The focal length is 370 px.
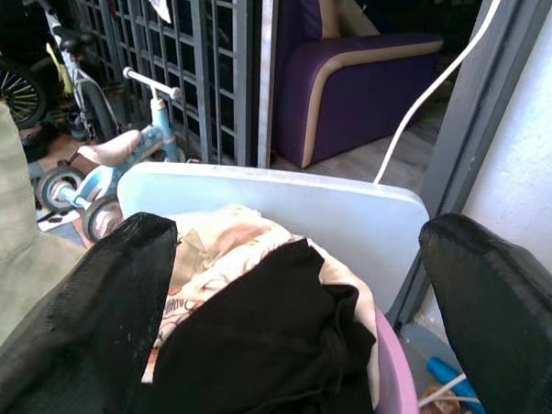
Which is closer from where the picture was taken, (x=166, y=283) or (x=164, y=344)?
(x=166, y=283)

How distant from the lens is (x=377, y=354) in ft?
1.058

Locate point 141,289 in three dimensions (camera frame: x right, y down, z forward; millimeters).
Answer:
(-28, 17, 78)

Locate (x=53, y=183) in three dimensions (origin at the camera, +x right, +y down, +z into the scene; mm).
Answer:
(-808, -85, 1331)

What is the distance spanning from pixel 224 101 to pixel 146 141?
0.320 metres

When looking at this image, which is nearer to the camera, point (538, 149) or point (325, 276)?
point (325, 276)

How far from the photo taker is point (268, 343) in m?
0.263

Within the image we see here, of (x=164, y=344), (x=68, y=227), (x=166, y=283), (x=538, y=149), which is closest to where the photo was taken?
(x=166, y=283)

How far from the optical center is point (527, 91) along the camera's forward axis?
0.654m

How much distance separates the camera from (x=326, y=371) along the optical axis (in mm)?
263

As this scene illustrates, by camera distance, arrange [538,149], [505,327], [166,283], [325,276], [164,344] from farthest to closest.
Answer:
[538,149] > [325,276] > [164,344] > [166,283] > [505,327]

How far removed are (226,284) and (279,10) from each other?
4.172 ft

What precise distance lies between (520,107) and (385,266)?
450mm

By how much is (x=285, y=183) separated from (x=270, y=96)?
94.4 centimetres

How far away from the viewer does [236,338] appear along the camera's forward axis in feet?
0.866

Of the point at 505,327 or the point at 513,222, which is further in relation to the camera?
the point at 513,222

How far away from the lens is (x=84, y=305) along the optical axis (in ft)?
0.197

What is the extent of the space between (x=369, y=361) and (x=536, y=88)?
0.597 metres

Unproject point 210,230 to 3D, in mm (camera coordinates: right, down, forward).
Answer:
(-72, 25, 405)

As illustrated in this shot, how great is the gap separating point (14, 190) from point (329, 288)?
25.0cm

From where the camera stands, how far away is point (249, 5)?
1.094m

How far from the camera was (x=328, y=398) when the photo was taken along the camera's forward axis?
270mm

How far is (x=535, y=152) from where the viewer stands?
677 millimetres
